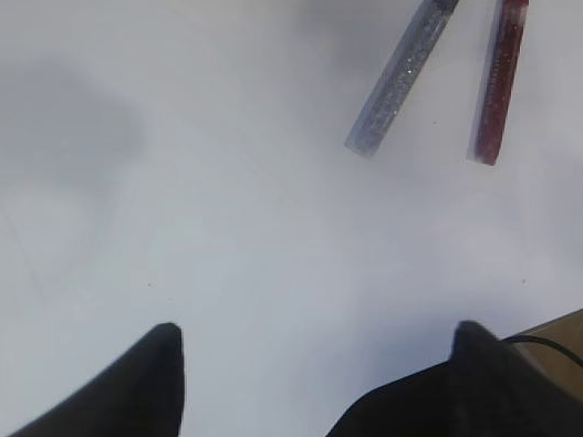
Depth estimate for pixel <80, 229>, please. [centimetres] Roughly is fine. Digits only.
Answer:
30
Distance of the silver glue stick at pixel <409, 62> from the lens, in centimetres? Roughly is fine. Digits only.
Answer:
32
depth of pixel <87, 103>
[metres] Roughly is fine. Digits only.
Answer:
0.29
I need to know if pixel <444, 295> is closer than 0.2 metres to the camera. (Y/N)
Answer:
N
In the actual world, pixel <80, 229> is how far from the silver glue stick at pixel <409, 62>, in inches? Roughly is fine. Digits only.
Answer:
8
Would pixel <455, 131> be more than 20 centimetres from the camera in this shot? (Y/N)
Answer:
Y
